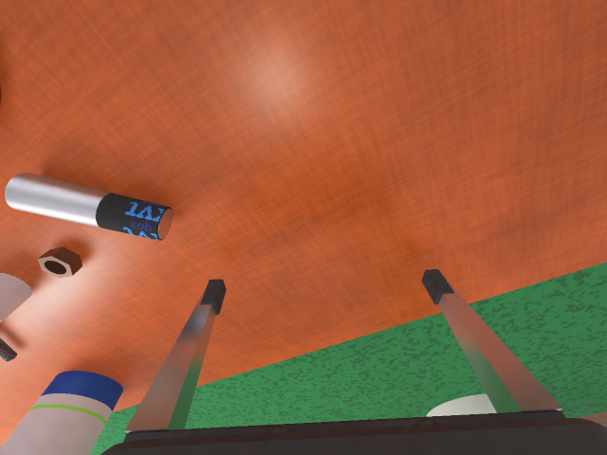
Euclidean the nut @ (62, 257)–the battery @ (88, 206): 46 millimetres
measured depth of the surface at (448, 159): 92 millimetres
the battery @ (88, 206) z-depth: 87 millimetres
distance between the surface at (109, 300) and the surface at (451, 268): 188 millimetres
the surface at (518, 215) z-depth: 107 millimetres
the surface at (109, 300) vs the nut @ (62, 257) nearer: the nut @ (62, 257)
farther object (the surface at (379, 120) | the surface at (53, 243)): the surface at (53, 243)
spatial distance the surface at (53, 243) to the surface at (448, 159): 177 millimetres
